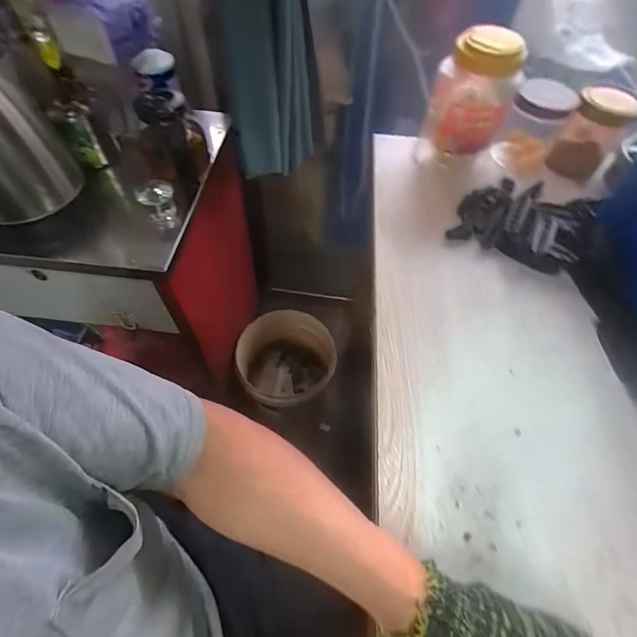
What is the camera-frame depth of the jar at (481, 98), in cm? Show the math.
Edge pixels: (494, 24), (453, 156)
True size across the view ≈ 19.4 cm
Size in the image = √((494 − 453)² + (156 − 24)²) = 138 px
Focal length ≈ 380 px
Distance from the camera = focal length × true size ÷ size in the image = 380 × 19.4 ÷ 138 = 53.4 cm
